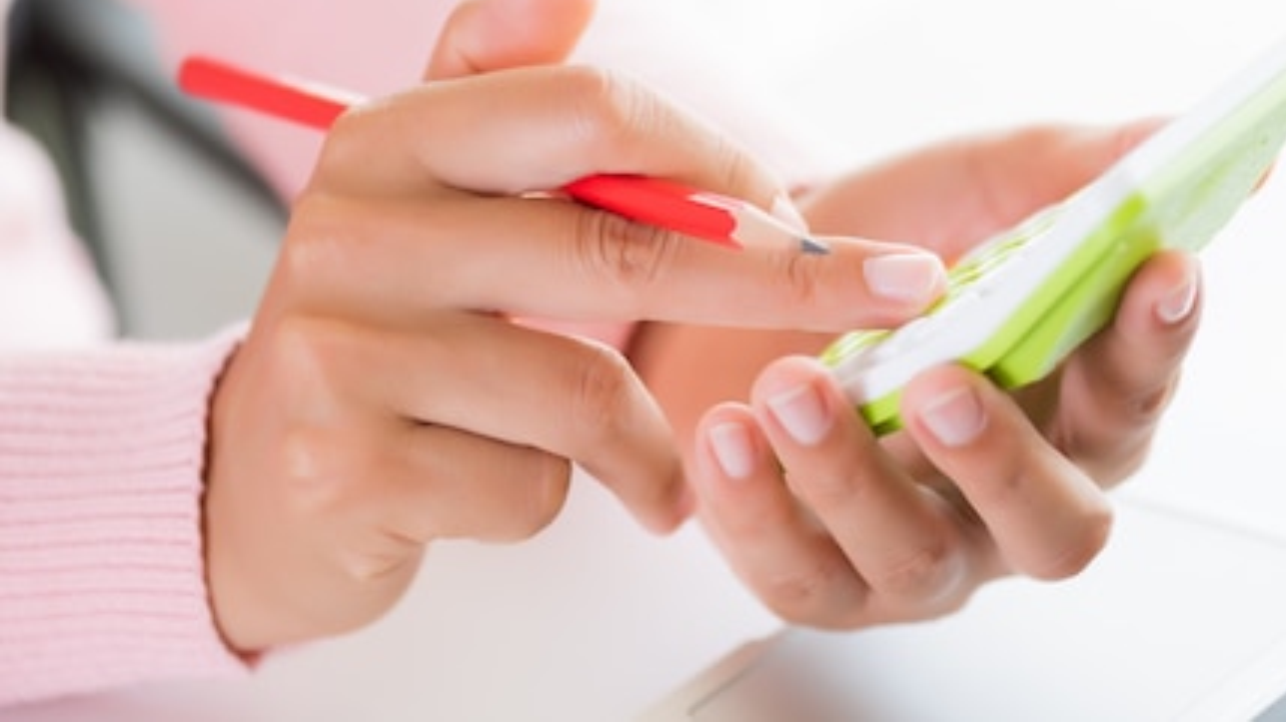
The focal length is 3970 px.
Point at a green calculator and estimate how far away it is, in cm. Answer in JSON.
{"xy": [1098, 238], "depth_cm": 64.7}
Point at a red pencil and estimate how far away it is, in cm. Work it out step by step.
Pixel: (586, 190)
Endpoints: (178, 70), (825, 250)
Apparent span = √((825 - 178)² + (250 - 70)²) = 672 px
Actual span ≈ 11.7 cm
Depth = focal length × actual span / apparent span = 3970 × 11.7 / 672 = 69.1 cm
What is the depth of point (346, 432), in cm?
71.2
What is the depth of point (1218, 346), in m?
0.878
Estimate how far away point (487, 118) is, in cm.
68.8
